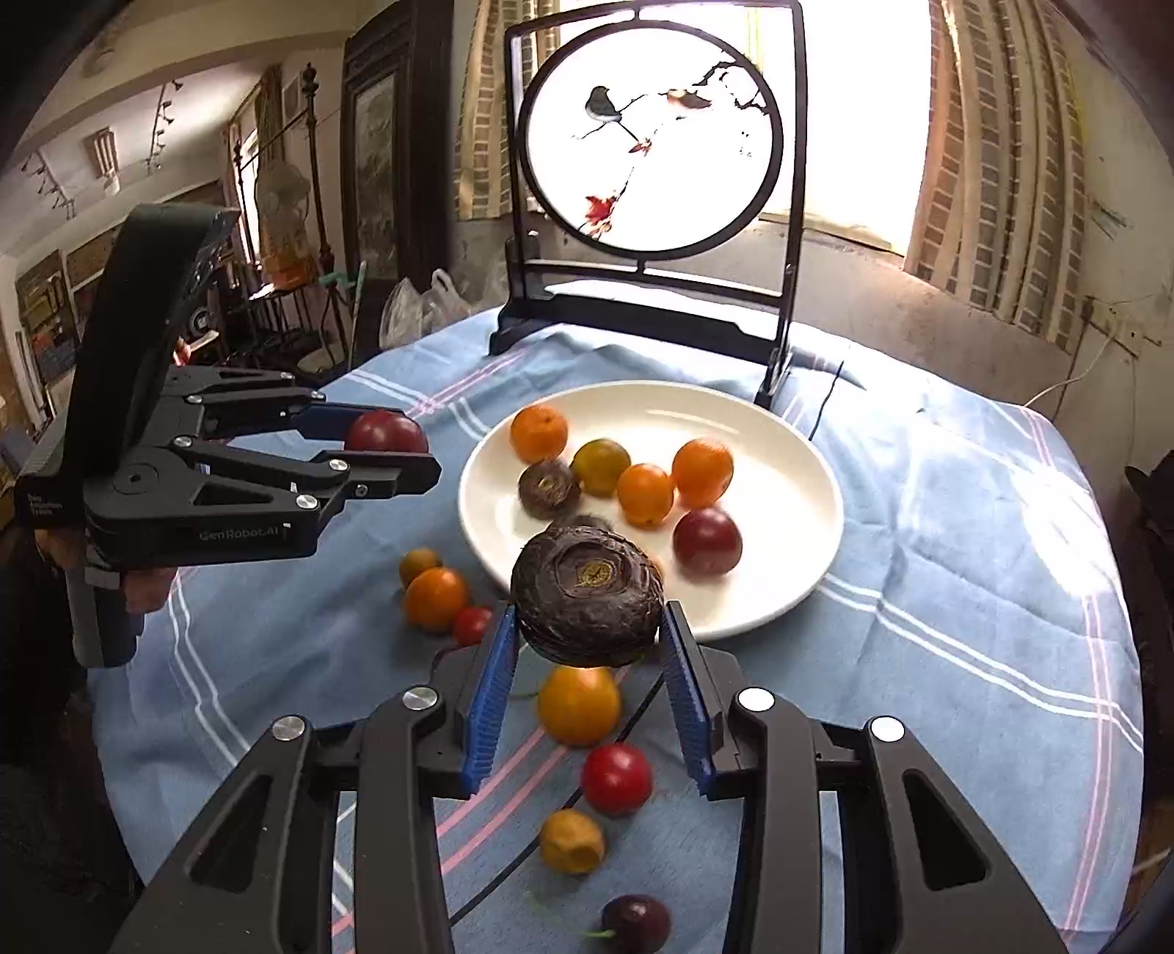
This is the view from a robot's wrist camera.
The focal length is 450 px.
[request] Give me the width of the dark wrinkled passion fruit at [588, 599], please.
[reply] 4.2 cm.
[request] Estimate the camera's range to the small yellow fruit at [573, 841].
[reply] 13.7 cm.
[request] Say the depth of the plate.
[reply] 31.7 cm.
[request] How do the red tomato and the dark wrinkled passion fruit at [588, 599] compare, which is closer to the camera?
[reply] The dark wrinkled passion fruit.
